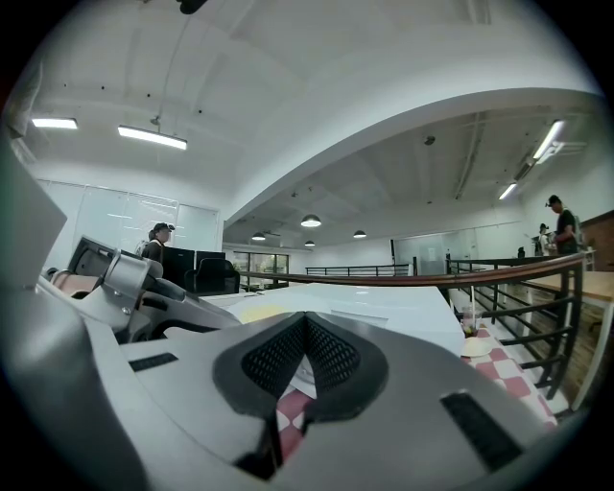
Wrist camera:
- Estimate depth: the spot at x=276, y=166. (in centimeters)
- 185.9 centimeters
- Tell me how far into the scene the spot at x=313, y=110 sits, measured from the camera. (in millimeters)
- 1497 millimeters
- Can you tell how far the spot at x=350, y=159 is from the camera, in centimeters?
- 293.7 centimeters
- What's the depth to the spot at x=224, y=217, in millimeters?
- 3138 millimeters
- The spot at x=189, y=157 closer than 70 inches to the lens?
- no
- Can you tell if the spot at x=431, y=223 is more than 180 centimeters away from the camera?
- yes
